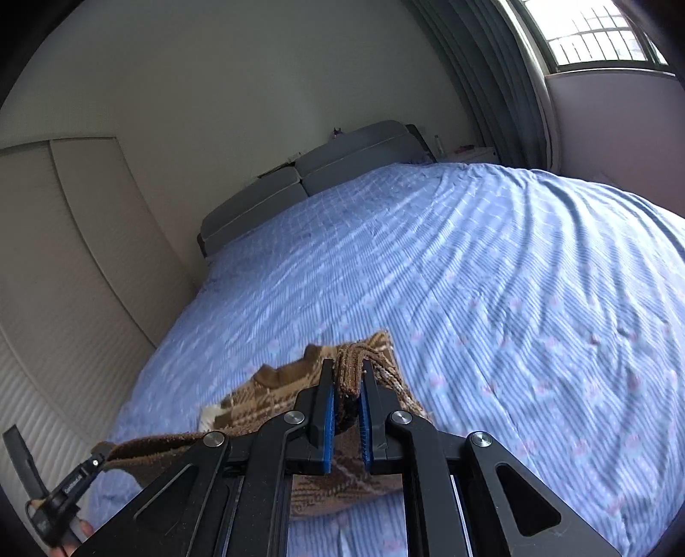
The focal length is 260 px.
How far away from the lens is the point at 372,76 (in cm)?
162.3

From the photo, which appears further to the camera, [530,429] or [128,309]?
[128,309]

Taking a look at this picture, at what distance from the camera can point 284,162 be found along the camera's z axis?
189.0 cm

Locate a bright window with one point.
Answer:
[600,34]

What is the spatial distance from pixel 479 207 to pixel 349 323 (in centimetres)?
47.9

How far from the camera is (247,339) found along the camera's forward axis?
0.583m

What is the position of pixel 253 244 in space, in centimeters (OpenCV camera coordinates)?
(-53.4, -29.3, 145.6)

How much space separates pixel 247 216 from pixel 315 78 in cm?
129.2

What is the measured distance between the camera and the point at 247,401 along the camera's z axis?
1.249ft

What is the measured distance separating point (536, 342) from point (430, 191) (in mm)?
836

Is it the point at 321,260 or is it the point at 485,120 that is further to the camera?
the point at 485,120

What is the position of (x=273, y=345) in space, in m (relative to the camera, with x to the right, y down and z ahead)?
(-0.140, 0.099, 0.499)

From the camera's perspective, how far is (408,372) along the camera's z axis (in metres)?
0.330

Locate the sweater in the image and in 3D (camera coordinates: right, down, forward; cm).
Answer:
[274, 390], at (-11.2, 15.2, 38.8)

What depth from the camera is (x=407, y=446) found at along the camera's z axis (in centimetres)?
6.7

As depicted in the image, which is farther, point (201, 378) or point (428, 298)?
point (201, 378)

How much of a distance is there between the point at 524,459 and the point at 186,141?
2640 mm

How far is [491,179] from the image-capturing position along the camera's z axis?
784 millimetres

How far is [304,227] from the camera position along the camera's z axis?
1.265 metres
